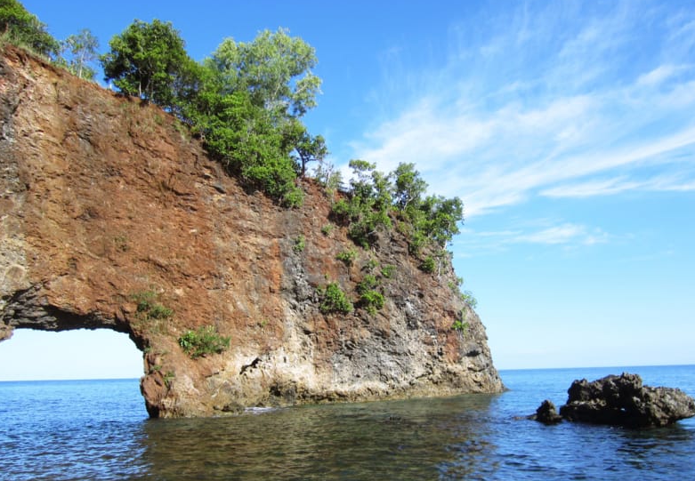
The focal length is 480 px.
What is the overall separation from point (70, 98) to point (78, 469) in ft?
54.3

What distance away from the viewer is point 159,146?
2417 centimetres

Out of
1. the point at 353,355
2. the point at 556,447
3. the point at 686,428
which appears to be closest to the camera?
the point at 556,447

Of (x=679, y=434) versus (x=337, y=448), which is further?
(x=679, y=434)

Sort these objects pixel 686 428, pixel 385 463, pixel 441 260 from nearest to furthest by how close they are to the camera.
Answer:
pixel 385 463, pixel 686 428, pixel 441 260

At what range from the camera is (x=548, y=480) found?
1115 cm

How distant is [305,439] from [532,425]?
9.77 meters

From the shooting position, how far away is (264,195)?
91.6ft

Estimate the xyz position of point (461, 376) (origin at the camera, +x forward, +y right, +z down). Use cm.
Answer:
(3396, 801, 960)

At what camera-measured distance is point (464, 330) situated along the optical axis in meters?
34.8

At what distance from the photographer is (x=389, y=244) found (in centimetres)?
3388

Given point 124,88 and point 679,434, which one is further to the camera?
point 124,88

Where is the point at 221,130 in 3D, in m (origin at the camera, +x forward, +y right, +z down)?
(26.27, -6.99, -6.10)

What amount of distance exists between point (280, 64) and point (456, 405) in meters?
26.9

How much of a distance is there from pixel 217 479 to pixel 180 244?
49.2 feet

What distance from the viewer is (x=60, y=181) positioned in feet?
66.3

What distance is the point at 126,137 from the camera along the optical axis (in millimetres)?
23015

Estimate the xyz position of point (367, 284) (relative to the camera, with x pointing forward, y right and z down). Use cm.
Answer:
(3046, 123, 277)

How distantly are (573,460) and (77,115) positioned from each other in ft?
76.5

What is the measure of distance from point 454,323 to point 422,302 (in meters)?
3.01

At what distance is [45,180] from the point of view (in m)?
19.7

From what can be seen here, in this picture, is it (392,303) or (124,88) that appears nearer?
(124,88)

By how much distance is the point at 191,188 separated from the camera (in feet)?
81.4
